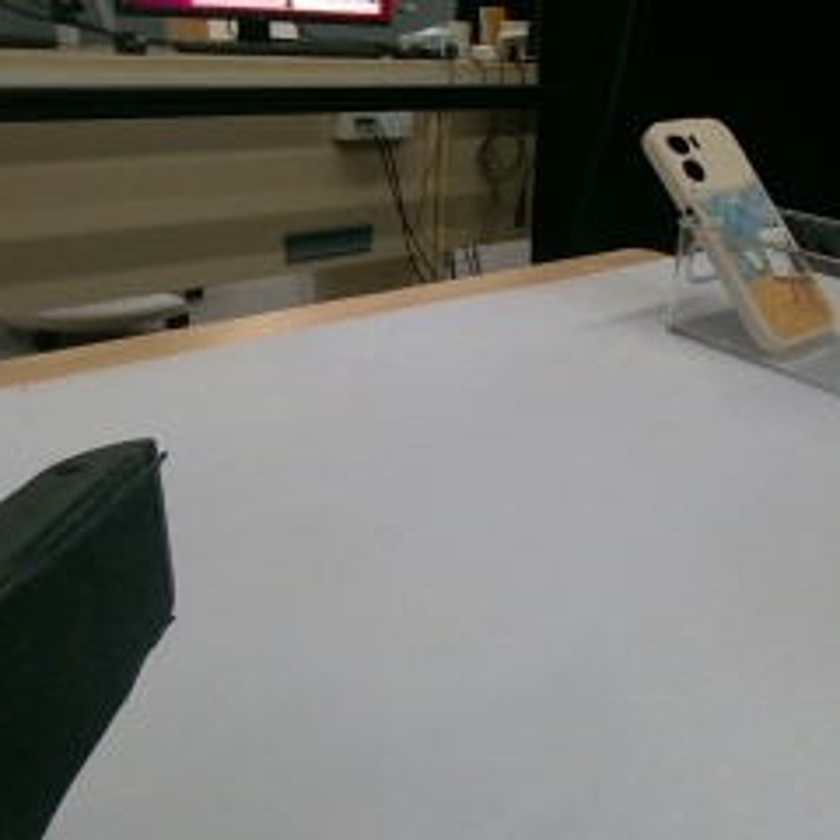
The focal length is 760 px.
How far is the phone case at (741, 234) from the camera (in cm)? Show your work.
True size ≈ 16.7 cm
Opposite edges: (676, 120), (804, 342)
Size in pixels = sqrt((804 - 676)^2 + (342 - 120)^2) = 256 px
Depth = focal length * true size / size in pixels = 760 * 16.7 / 256 = 49.6 cm
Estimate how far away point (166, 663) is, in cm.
22.6
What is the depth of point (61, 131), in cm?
126.0
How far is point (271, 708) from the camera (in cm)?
21.1
